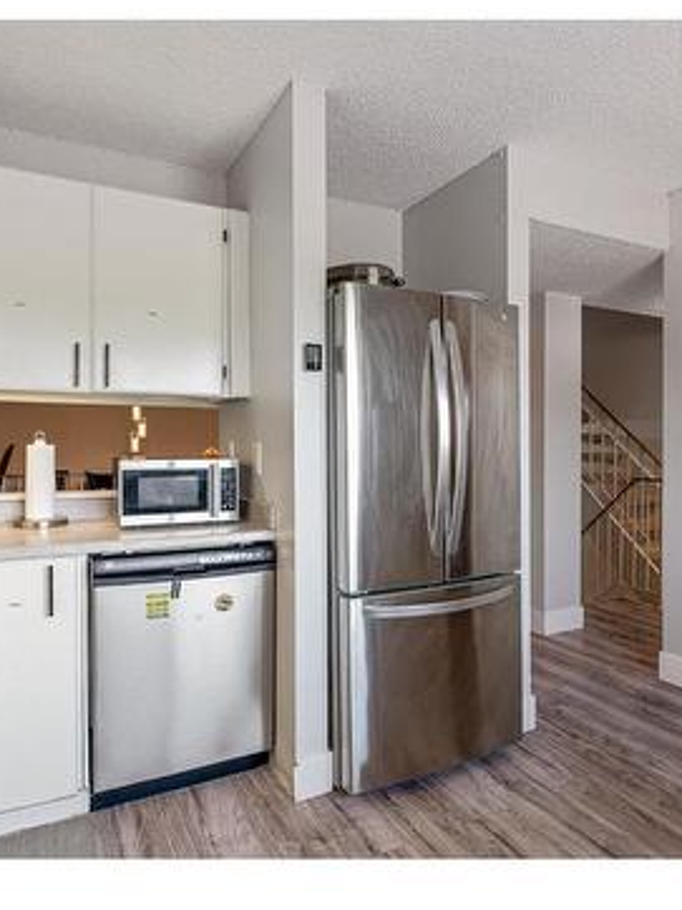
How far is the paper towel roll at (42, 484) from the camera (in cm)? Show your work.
Endpoints: (39, 431), (39, 525)
True span ≈ 36.0 cm
Span in the image = 525 - 431 = 94 px
Focal length ≈ 580 px
Depth = focal length × true span / span in the image = 580 × 36.0 / 94 = 222.1 cm
